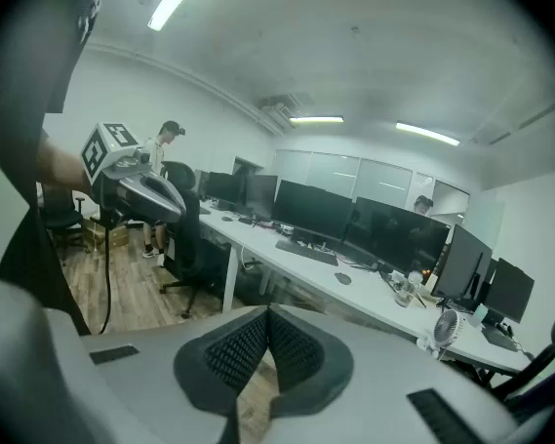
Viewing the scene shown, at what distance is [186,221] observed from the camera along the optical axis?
2.649 ft

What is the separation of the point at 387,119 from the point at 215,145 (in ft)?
13.119

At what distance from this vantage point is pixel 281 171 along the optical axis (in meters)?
4.152

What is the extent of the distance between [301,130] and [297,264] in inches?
166.40

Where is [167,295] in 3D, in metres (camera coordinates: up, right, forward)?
(-0.684, -1.042, 1.083)

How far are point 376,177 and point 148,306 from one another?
424.8cm

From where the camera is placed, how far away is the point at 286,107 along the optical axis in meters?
3.115

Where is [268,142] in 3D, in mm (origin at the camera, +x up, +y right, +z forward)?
(2372, -243, 4144)

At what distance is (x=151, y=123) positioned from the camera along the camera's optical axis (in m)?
1.812

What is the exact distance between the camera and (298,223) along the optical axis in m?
1.069

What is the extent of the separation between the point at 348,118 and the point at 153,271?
15.907 feet

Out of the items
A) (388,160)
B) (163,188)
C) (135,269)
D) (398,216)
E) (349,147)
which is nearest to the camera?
(163,188)

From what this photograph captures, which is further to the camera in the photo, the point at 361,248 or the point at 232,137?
the point at 232,137

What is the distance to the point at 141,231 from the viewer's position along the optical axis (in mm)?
2029

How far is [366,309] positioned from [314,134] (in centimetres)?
420.9

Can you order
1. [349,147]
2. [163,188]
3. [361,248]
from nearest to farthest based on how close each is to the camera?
1. [163,188]
2. [361,248]
3. [349,147]

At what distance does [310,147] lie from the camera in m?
3.704

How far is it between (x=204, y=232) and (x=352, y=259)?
124.1 cm

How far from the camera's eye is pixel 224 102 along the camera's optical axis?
2767mm

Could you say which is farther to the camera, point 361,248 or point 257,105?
point 257,105

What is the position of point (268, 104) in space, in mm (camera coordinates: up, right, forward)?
(3076, -194, 3324)

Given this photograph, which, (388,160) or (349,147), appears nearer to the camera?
(388,160)

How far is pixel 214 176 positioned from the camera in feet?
5.719
